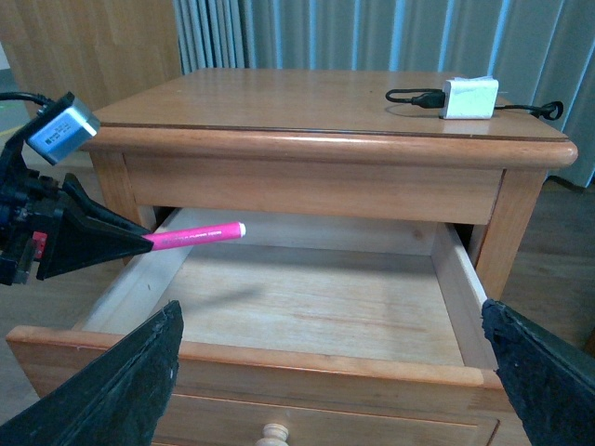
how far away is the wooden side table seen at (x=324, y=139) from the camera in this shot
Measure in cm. approx. 32.8 centimeters
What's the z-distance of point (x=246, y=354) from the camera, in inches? approx. 9.4 inches
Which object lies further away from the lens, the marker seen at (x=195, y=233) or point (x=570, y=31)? point (x=570, y=31)
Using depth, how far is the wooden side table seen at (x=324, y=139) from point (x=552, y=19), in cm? approx. 107.1 centimeters
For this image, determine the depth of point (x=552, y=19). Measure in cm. approx. 100.2 centimeters
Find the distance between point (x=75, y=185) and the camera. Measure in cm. approx. 28.5 centimeters
